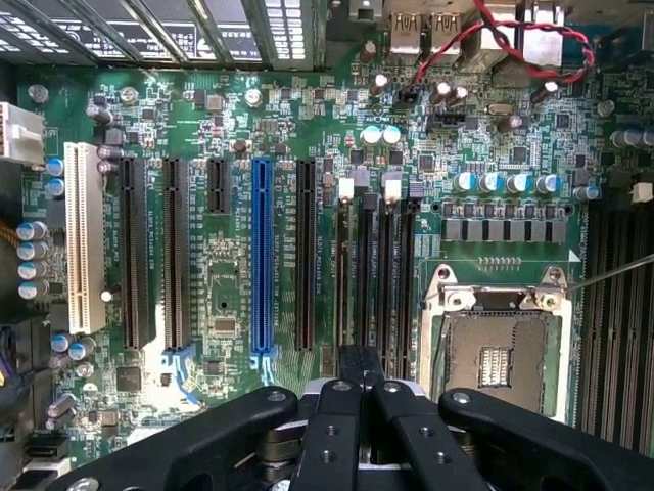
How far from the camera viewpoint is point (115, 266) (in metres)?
0.194

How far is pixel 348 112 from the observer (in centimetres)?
19.3

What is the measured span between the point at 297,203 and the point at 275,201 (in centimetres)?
1.4

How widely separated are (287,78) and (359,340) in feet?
0.429

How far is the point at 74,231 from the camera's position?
0.178 m

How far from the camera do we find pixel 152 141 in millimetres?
191

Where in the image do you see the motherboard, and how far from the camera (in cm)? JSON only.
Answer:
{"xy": [257, 123], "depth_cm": 19.2}

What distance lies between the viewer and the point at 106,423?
199 millimetres

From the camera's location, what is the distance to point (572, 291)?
0.655 feet

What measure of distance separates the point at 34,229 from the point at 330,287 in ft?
0.461

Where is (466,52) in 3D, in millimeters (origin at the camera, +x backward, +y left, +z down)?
(-179, -63, -89)

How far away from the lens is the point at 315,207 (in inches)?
7.47

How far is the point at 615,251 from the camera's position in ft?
0.648

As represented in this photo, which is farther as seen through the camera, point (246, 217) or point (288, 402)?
point (246, 217)

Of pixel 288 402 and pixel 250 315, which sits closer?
pixel 288 402

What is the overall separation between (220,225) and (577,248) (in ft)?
0.584

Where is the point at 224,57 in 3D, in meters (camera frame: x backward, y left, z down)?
(-0.182, 0.046, -0.088)
